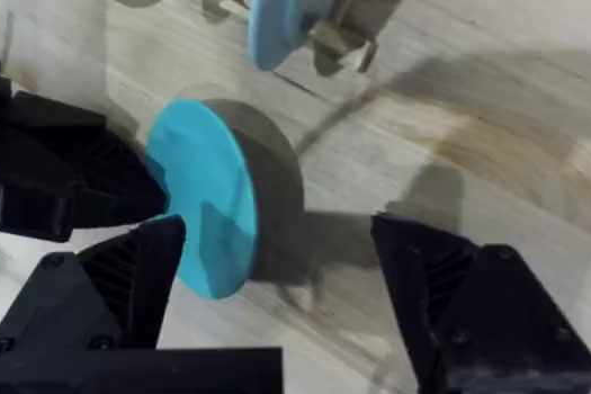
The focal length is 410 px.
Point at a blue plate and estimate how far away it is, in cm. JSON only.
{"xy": [197, 163], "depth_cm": 23.2}
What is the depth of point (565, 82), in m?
0.188
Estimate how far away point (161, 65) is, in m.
0.259
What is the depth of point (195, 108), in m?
0.219
